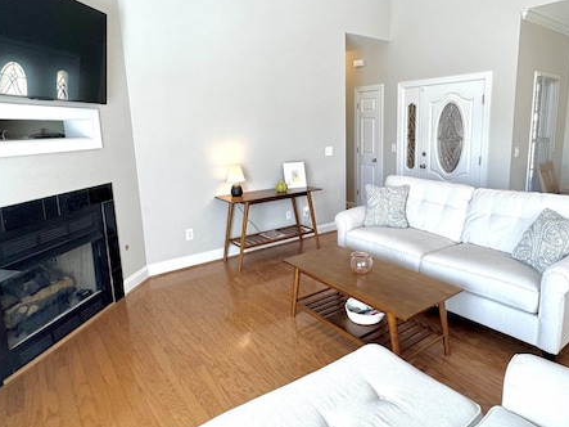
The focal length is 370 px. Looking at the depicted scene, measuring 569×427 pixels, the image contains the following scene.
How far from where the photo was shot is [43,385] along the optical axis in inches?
93.6

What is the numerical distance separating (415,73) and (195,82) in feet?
9.81

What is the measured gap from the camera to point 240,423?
130 centimetres

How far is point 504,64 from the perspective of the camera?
394 centimetres

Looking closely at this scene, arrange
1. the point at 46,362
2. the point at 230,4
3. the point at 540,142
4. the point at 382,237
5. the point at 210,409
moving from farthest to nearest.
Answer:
the point at 540,142 > the point at 230,4 > the point at 382,237 > the point at 46,362 > the point at 210,409

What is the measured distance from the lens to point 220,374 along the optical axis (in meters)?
2.36

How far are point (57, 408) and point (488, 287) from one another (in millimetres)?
2617

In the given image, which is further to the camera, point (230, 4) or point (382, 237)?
point (230, 4)

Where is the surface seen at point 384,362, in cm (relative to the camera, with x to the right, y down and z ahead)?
(43, 62, 159)

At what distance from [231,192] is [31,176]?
70.9 inches

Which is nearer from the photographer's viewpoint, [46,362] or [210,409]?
[210,409]

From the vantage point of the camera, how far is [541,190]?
172 inches

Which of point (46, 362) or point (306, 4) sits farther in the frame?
point (306, 4)

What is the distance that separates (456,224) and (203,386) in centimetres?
230

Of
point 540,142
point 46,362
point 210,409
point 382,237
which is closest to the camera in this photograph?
point 210,409

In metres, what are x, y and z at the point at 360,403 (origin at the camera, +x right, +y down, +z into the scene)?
(0.28, 0.68, 1.37)

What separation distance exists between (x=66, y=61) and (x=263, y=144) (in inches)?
83.6

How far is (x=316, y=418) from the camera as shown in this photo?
4.32ft

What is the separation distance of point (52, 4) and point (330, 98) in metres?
3.11

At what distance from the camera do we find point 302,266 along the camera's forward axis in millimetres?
2735

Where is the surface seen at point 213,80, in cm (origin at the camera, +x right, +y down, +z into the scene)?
(-72, -139, 385)

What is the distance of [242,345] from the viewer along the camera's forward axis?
2.64 metres

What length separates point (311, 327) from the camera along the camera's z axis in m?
2.81
